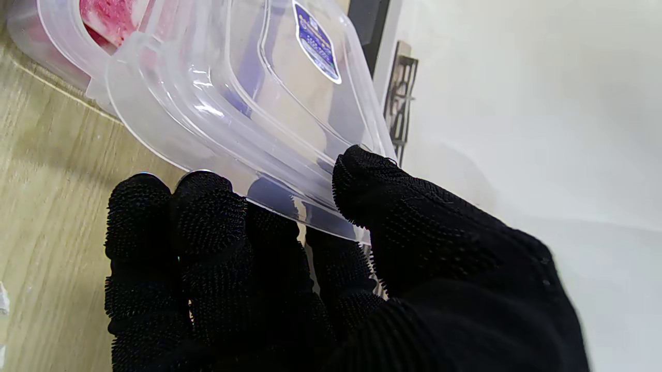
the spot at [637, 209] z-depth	31.8 cm.
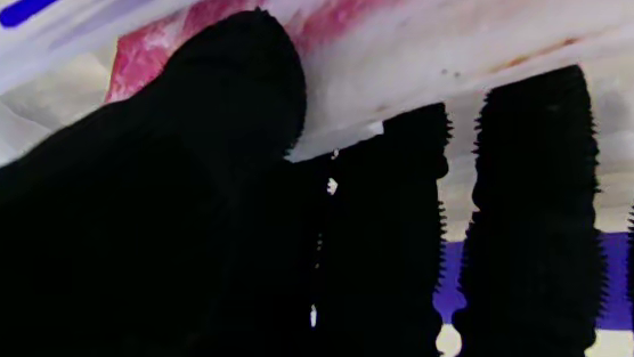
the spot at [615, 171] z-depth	18.6 cm.
